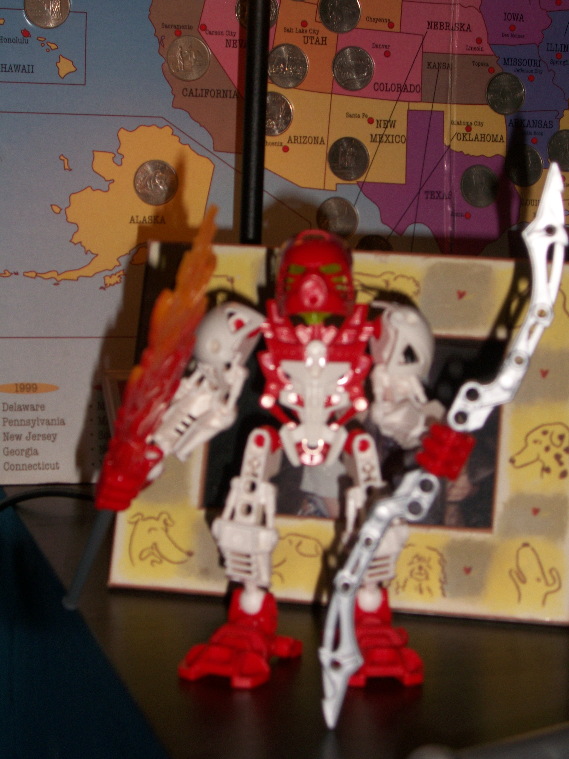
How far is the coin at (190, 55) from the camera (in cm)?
98.5
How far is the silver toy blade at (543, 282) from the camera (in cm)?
55.7
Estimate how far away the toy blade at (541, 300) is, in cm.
55.7
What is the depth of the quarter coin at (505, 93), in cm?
104.6
